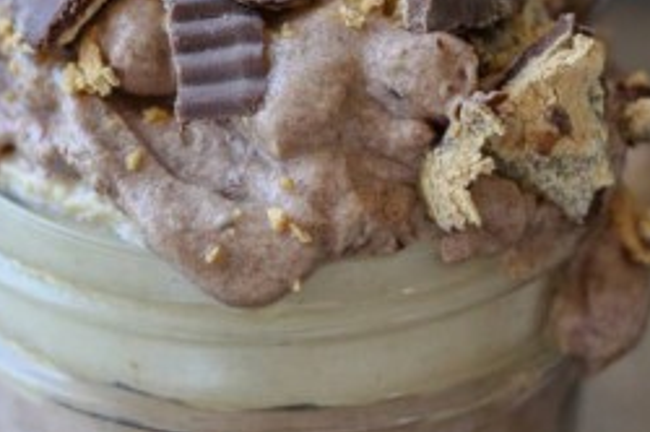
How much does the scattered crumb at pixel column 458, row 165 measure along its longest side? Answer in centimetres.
1.4cm
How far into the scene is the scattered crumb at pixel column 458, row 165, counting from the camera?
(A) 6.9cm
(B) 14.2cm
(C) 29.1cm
(C)
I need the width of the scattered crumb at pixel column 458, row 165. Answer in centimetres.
0.7cm
